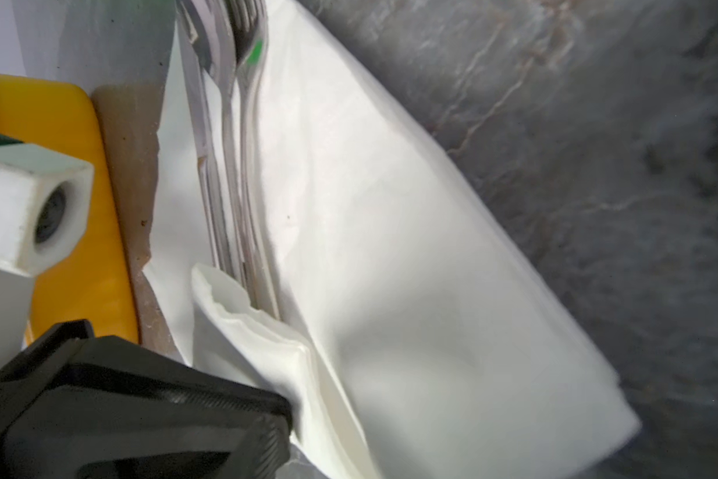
Vertical direction in the photo, the fork near <235, 0> to the paper napkin near <390, 242>: down.
The sideways direction that takes the gripper away from the paper napkin near <390, 242> is left.
Which way the paper napkin near <390, 242> moves to reach the fork near <235, 0>, left or right in the image: left.
